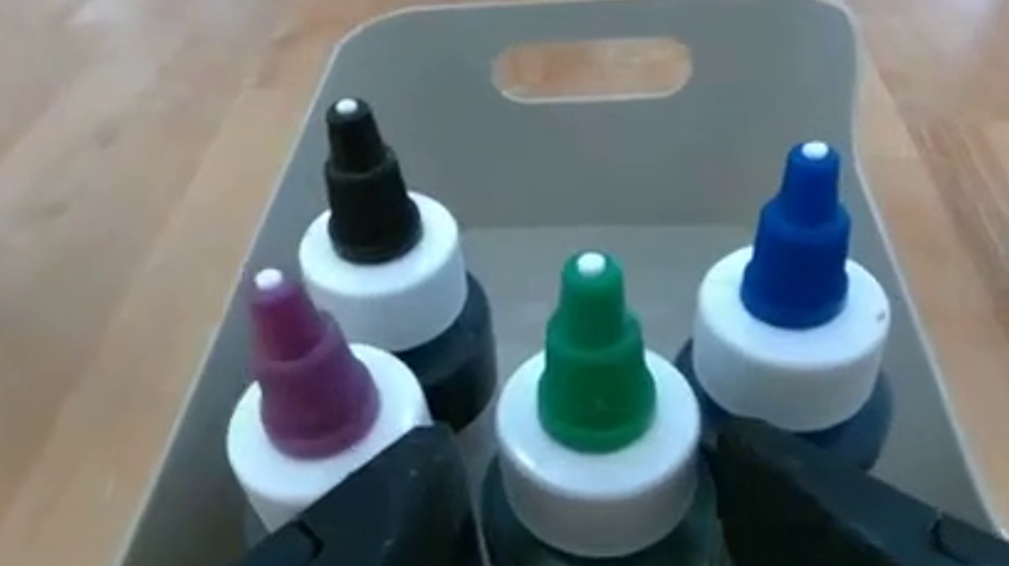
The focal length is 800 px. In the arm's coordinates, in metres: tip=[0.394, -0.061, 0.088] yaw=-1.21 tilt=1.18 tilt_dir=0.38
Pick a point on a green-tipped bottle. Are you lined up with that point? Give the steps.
Green-tipped bottle: pixel (592, 428)
Spot straight below the gripper: (580, 440)
Gap right in the image ≈ 0.001 m
Gap up in the image ≈ -0.006 m
Image right, in the arm's axes = (cos(yaw), sin(yaw)) = (cos(-1.21), sin(-1.21)) = (0.353, -0.936)
Image up, in the arm's axes = (-sin(yaw), cos(yaw)) = (0.936, 0.353)
Move = gap right × image right + gap up × image up = 0.001 × (0.353, -0.936) + (-0.006) × (0.936, 0.353) = (-0.005, -0.003) m
New position = tip + move = (0.394, -0.061) + (-0.005, -0.003) = (0.389, -0.064) m
Length of the move = √((-0.005)² + (-0.003)²) = 0.006 m
Lined up (within 0.02 m)? 0.006 < 0.02, so yes
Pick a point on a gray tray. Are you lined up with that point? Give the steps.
Gray tray: pixel (599, 30)
Spot straight below the gripper: (580, 440)
Gap right in the image ≈ 0.016 m
Gap up in the image ≈ 0.154 m
Image right, in the arm's axes = (cos(yaw), sin(yaw)) = (cos(-1.21), sin(-1.21)) = (0.353, -0.936)
Image up, in the arm's axes = (-sin(yaw), cos(yaw)) = (0.936, 0.353)
Move = gap right × image right + gap up × image up = 0.016 × (0.353, -0.936) + 0.154 × (0.936, 0.353) = (0.150, 0.039) m
New position = tip + move = (0.394, -0.061) + (0.150, 0.039) = (0.544, -0.022) m
Length of the move = √(0.150² + 0.039²) = 0.155 m
Lined up (within 0.02 m)? 0.155 ≥ 0.02, so no
